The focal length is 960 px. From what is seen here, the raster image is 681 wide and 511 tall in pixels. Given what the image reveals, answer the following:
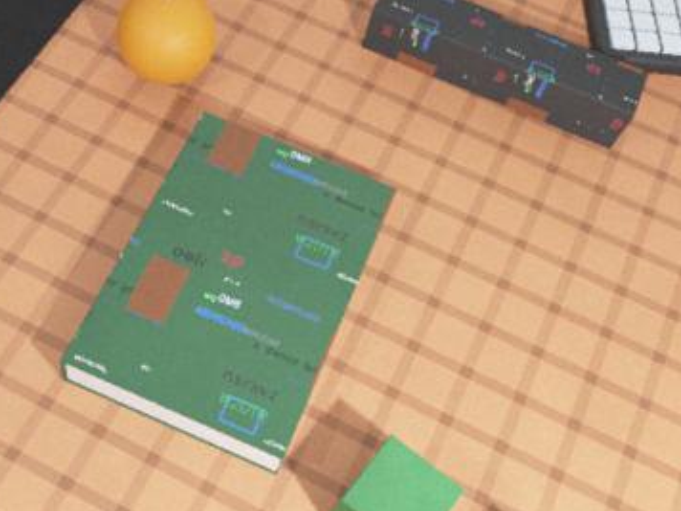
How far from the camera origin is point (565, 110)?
2.262 ft

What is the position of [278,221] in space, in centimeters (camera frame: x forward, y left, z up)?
(58.9, 3.9, 2.1)

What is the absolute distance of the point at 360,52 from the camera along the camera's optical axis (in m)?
0.709

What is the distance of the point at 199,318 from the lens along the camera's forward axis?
0.545m

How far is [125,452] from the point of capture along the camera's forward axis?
0.523m

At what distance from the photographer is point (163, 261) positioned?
0.559 m

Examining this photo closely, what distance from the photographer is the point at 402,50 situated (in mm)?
699

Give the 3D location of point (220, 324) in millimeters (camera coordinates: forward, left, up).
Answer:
(545, 69, -40)

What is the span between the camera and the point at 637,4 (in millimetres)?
761

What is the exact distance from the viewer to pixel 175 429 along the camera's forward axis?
53.5 centimetres

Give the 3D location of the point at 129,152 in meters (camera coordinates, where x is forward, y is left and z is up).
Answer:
(0.626, 0.141, 0.068)

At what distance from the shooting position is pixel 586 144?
0.703 metres
